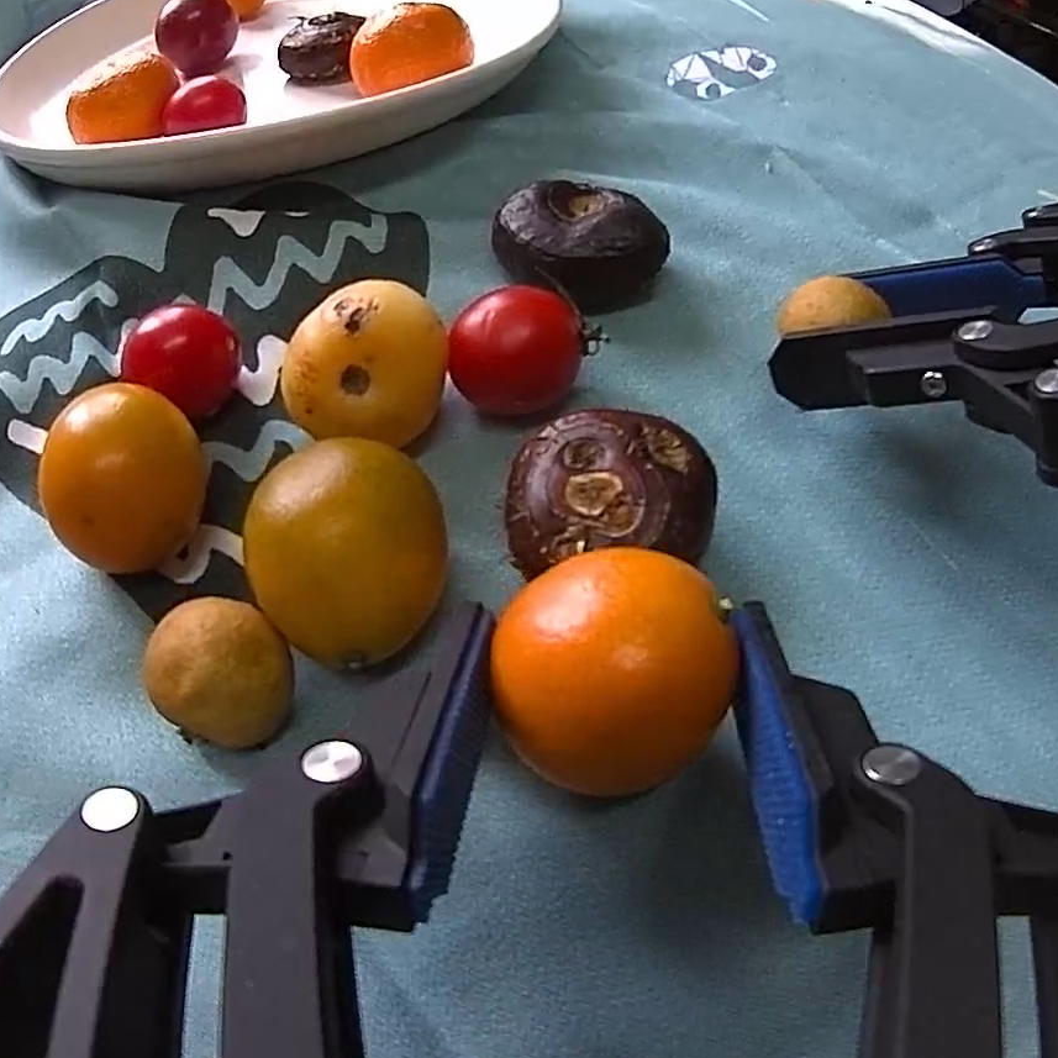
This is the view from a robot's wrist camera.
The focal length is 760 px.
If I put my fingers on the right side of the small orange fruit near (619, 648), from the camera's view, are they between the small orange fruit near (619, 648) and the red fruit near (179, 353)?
no
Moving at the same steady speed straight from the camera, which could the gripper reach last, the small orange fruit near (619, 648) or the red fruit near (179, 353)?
the red fruit
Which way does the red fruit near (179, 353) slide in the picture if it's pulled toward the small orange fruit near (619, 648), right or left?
right
